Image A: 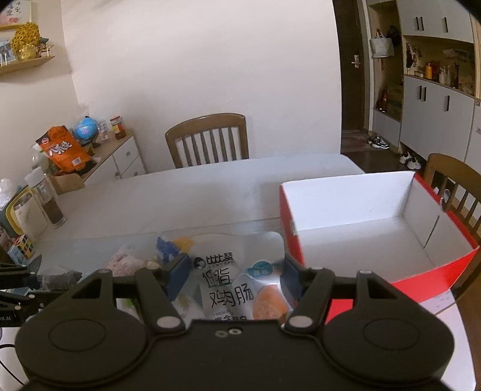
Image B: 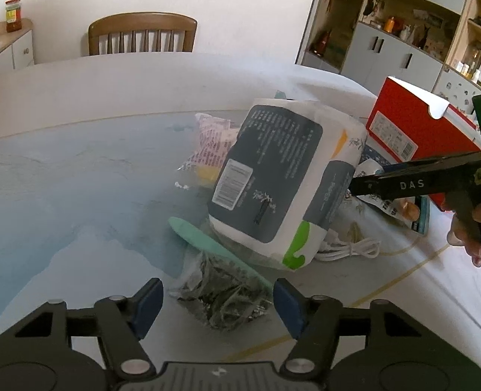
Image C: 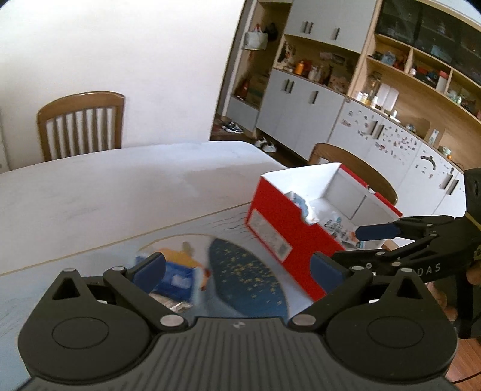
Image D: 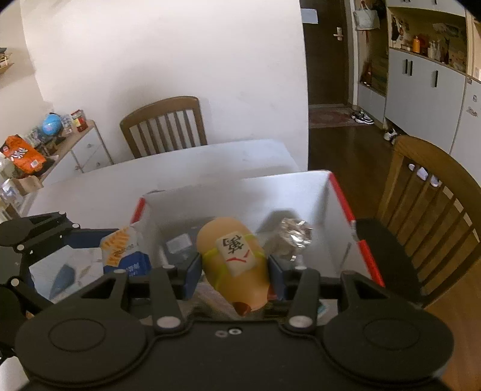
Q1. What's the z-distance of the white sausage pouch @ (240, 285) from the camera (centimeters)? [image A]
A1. 12.1 centimetres.

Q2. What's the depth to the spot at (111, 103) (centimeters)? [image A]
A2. 111.3 centimetres.

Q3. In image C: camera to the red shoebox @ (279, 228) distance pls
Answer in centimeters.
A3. 35.1 centimetres.

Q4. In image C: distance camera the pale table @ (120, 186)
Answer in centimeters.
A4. 41.7 centimetres.

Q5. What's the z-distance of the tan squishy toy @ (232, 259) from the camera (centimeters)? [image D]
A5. 13.2 centimetres.

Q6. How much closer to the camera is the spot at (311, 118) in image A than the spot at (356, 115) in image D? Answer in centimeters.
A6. 103.9 centimetres.

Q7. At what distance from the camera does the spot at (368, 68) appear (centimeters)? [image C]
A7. 162.0 centimetres.

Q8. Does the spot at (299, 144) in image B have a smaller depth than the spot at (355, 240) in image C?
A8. Yes.

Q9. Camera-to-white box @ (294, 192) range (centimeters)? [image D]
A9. 31.3 centimetres.

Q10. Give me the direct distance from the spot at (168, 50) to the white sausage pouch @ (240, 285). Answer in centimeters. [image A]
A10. 128.4 centimetres.

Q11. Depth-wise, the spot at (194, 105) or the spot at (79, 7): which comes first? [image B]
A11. The spot at (194, 105).

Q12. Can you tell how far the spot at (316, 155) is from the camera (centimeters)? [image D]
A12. 186.9 centimetres.

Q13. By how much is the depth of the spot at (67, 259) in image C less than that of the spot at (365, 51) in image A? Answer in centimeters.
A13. 174.4 centimetres.

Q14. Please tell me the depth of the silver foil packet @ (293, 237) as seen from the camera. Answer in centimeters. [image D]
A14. 27.0 centimetres.

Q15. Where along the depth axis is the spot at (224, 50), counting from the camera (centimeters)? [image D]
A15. 93.8 centimetres.

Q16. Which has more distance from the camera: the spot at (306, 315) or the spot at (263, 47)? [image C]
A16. The spot at (263, 47).

